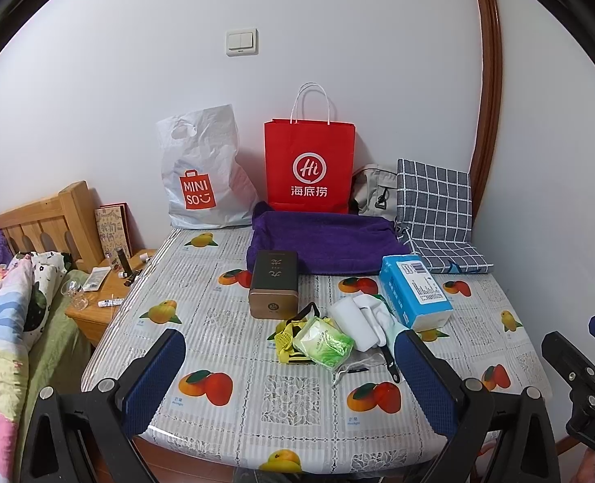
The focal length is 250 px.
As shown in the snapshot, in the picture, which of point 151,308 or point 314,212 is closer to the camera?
point 151,308

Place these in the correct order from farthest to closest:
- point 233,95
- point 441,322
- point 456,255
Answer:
point 233,95 → point 456,255 → point 441,322

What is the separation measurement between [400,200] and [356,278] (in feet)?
0.821

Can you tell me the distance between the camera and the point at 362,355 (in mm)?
354

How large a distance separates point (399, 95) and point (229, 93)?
0.501 m

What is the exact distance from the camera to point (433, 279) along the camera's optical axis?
431mm

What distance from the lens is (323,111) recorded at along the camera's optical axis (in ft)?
2.165

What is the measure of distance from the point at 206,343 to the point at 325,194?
47.8cm

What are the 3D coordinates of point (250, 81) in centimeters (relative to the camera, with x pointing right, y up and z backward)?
(-13.0, 46.3, -60.3)

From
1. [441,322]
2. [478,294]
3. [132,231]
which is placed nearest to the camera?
[441,322]

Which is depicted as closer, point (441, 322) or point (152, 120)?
point (441, 322)

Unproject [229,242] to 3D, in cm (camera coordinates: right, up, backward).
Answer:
(-16.8, -0.2, -60.8)

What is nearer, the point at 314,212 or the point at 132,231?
the point at 314,212

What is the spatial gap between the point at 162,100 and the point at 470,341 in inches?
39.60

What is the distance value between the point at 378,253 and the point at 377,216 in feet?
0.533

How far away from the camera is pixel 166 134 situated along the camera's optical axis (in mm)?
502

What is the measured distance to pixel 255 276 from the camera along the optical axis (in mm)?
421

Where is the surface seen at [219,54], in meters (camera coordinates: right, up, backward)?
(-0.218, 0.548, -0.550)

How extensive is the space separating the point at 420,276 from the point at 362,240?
0.214m

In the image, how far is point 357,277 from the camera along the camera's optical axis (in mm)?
518

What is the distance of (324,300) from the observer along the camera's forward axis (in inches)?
18.23

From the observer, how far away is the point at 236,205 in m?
0.622

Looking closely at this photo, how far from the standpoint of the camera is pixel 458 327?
39.9cm
